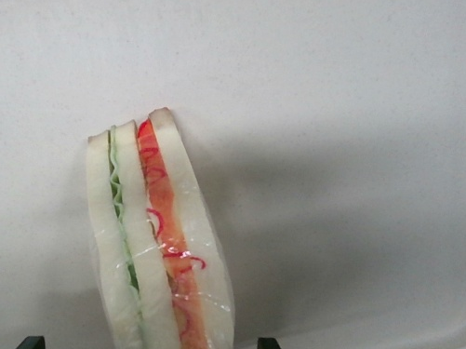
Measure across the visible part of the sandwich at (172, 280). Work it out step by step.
True size ≈ 5.2 cm
Edges: (101, 299), (226, 267)
Size in the image = sqrt((226 - 101)^2 + (299 - 267)^2) = 129 px
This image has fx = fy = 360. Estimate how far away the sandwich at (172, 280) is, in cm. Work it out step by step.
Distance = focal length * true size / size in the image = 360 * 5.2 / 129 = 14.5 cm
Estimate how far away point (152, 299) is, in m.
0.141
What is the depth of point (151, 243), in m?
0.149
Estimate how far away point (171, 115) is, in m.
0.186
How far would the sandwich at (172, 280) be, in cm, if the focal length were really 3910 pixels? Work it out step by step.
Distance = focal length * true size / size in the image = 3910 * 5.2 / 129 = 157.6 cm
